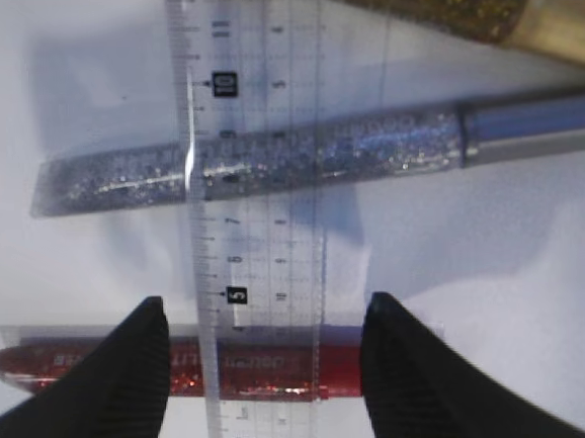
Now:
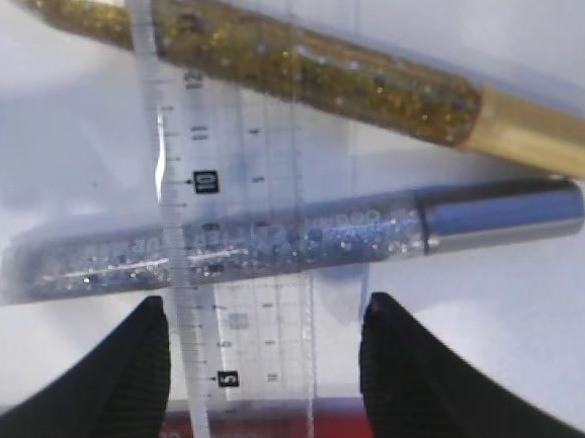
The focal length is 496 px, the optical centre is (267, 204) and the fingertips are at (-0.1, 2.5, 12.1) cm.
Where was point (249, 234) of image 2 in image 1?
[267, 145]
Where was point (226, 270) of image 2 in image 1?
[240, 182]
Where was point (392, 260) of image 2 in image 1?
[423, 173]
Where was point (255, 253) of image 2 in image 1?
[273, 164]
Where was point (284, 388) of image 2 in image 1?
[292, 309]
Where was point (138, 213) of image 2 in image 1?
[165, 125]
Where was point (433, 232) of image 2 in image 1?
[472, 139]
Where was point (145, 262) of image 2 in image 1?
[172, 174]
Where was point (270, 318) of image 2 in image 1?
[282, 235]
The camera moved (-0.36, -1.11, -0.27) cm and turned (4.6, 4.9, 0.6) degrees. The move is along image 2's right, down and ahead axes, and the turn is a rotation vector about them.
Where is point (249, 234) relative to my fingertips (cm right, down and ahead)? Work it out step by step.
In image 1: (267, 145)
Lens distortion: small
With the camera's turn undone = (267, 145) rotated by (-4.6, -4.9, -0.6) degrees = (224, 185)
Parallax in y = 185 - 234 = -49 px
Pixels from centre = 185 - 204 = -19 px
Depth = (focal length * move down - pixels from centre * move ahead) / parallax = (496 * (-1.11) - (-19) * (-0.27)) / (-49) = (-550.56 - 5.13) / (-49) = -555.69 / (-49) = 11.3 cm
Right of the camera = (x - centre x) * depth / focal length = (249 - 267) * 11.3 / 496 = -0.4 cm
Down from the camera = (y - centre y) * depth / focal length = (234 - 204) * 11.3 / 496 = 0.7 cm
From the fingertips = (right, down, depth) - fingertips = (-0.4, 0.7, 11.3) - (-0.1, 2.5, 12.1) = (-0.3, -1.8, -0.8) cm
Would the fingertips close on that exact spot? no
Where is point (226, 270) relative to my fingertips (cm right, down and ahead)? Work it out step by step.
In image 1: (240, 182)
Lens distortion: small
With the camera's turn undone = (240, 182) rotated by (-4.6, -4.9, -0.6) degrees = (197, 222)
Parallax in y = 222 - 270 = -48 px
Pixels from centre = 222 - 204 = 18 px
Depth = (focal length * move down - pixels from centre * move ahead) / parallax = (496 * (-1.11) - 18 * (-0.27)) / (-48) = (-550.56 - (-4.86)) / (-48) = -545.7 / (-48) = 11.4 cm
Right of the camera = (x - centre x) * depth / focal length = (226 - 267) * 11.4 / 496 = -0.9 cm
Down from the camera = (y - centre y) * depth / focal length = (270 - 204) * 11.4 / 496 = 1.5 cm
From the fingertips = (right, down, depth) - fingertips = (-0.9, 1.5, 11.4) - (-0.1, 2.5, 12.1) = (-0.8, -1.0, -0.7) cm
Would the fingertips close on that exact spot? maybe
